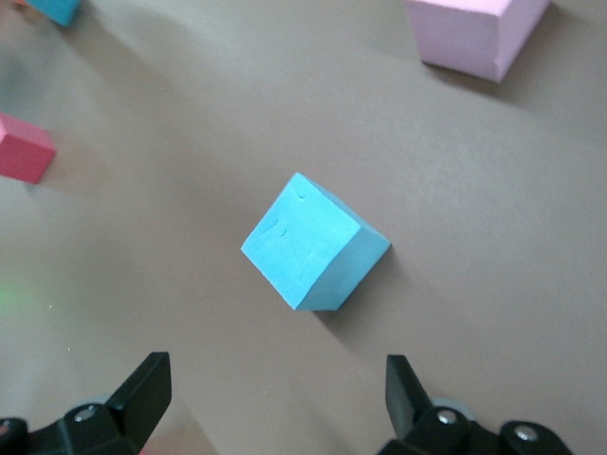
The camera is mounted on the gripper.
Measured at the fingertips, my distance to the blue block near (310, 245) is 77 millimetres.
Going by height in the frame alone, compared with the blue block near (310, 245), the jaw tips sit lower.
